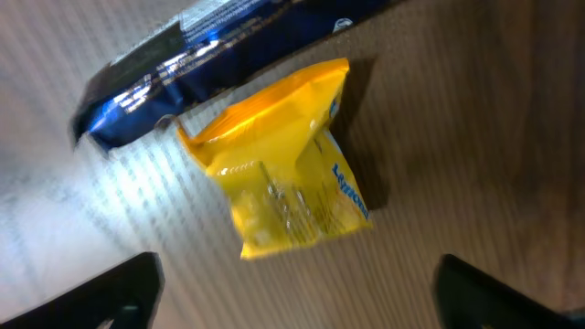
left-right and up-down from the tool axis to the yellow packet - Left: 0.7 cm, then up: 3.5 cm
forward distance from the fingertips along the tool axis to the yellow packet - 1.4 cm
